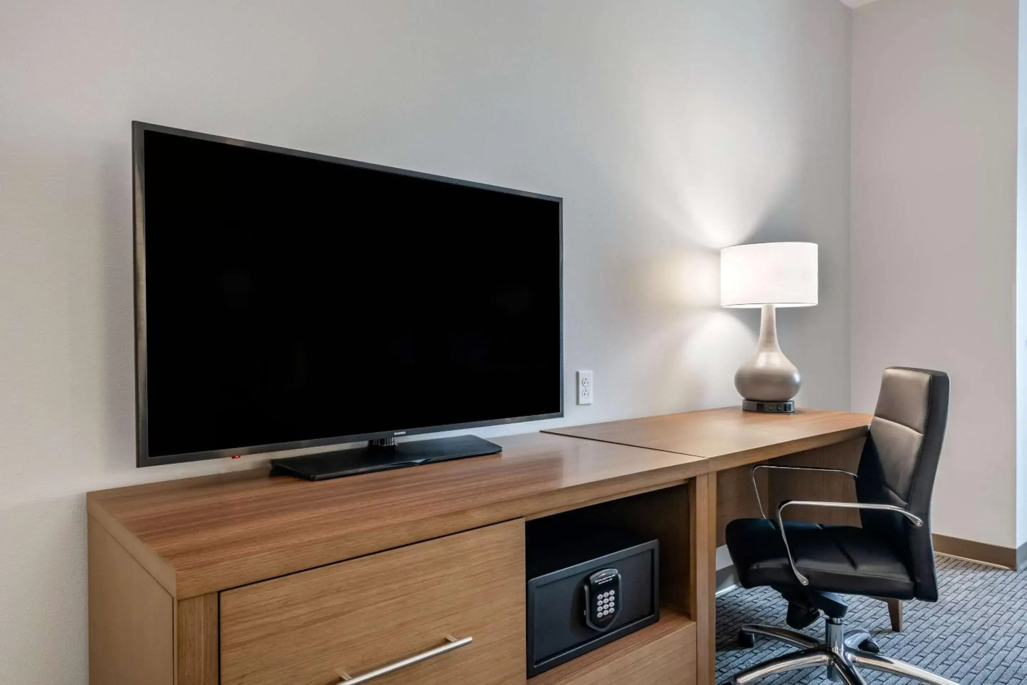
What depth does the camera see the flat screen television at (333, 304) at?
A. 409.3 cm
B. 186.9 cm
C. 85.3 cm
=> B. 186.9 cm
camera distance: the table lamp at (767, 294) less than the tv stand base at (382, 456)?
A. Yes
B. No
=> B. No
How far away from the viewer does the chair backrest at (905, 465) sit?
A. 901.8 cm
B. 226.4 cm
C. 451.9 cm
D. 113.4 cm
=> B. 226.4 cm
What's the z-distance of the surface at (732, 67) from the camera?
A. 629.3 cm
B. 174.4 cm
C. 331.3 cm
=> C. 331.3 cm
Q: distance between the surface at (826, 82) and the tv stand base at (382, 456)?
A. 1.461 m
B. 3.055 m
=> B. 3.055 m
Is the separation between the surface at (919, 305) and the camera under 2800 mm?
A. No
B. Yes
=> A. No
